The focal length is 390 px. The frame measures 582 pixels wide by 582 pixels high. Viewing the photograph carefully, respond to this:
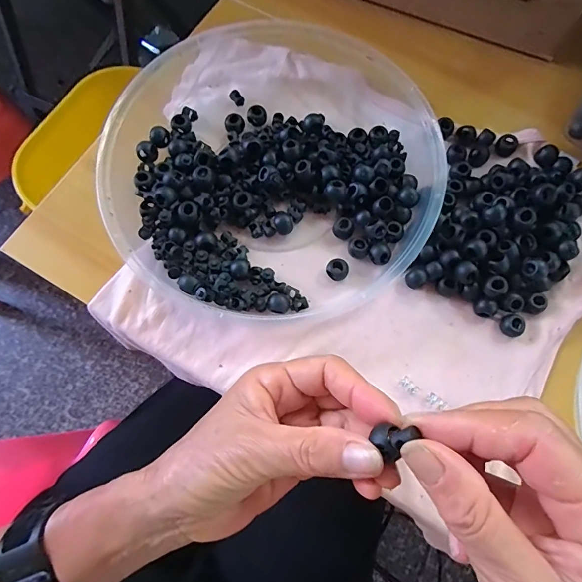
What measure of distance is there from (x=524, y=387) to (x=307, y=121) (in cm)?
24.7

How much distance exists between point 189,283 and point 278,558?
28.8 cm

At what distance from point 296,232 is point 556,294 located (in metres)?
0.193

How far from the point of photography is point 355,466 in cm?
16.0

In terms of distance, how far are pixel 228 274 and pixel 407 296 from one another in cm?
12.9

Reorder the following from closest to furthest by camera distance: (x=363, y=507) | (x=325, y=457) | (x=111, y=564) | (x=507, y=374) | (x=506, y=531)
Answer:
(x=506, y=531) → (x=325, y=457) → (x=111, y=564) → (x=507, y=374) → (x=363, y=507)

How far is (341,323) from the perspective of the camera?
273 millimetres

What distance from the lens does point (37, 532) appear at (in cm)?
22.0

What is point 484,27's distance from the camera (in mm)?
341

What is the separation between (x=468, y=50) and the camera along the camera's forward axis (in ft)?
1.181

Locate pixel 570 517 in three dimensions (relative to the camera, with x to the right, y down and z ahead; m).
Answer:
(0.095, 0.077, 0.128)

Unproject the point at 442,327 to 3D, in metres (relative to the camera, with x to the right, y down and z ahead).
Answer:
(0.107, 0.026, 0.272)

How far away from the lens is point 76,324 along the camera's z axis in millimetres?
818

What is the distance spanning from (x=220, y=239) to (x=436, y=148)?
0.551 ft

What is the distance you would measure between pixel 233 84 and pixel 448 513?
33.7cm

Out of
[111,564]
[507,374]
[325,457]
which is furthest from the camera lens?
[507,374]

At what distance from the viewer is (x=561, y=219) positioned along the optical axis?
274 millimetres

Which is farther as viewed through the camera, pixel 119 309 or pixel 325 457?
pixel 119 309

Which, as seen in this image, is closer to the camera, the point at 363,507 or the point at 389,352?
the point at 389,352

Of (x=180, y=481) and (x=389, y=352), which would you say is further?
(x=389, y=352)

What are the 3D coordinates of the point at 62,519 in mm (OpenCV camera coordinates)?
(-126, 127, 218)

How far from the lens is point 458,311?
275mm

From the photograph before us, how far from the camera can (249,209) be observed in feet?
0.936
